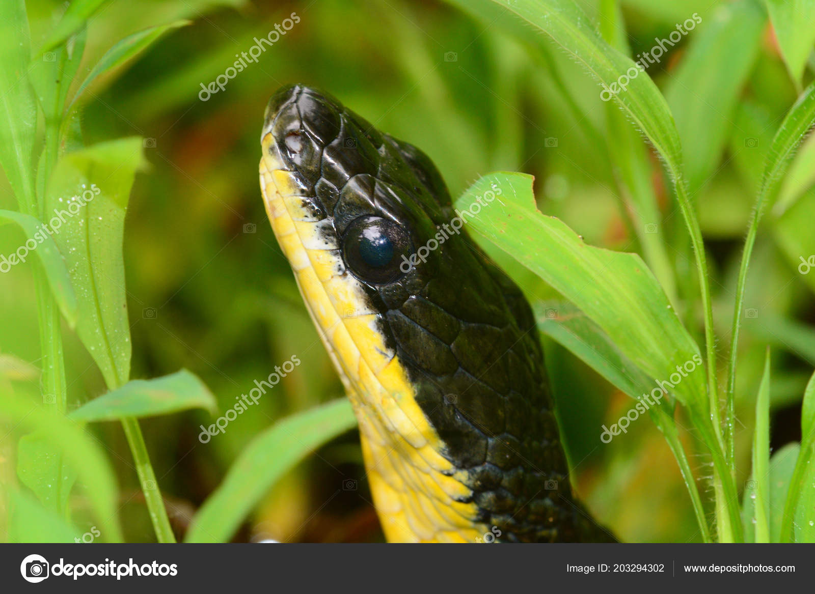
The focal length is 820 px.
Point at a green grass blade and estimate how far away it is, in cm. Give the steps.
Location: (99, 245)
Opposite edges: (93, 145), (111, 387)
Size in pixels = √((111 - 93)² + (387 - 145)²) = 243 px
Physical size ≈ 2.4 cm
Depth = focal length × physical size / size in pixels = 820 × 2.4 / 243 = 8.1 cm
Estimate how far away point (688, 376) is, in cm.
7.7
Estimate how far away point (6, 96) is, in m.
0.080
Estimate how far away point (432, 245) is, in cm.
8.4
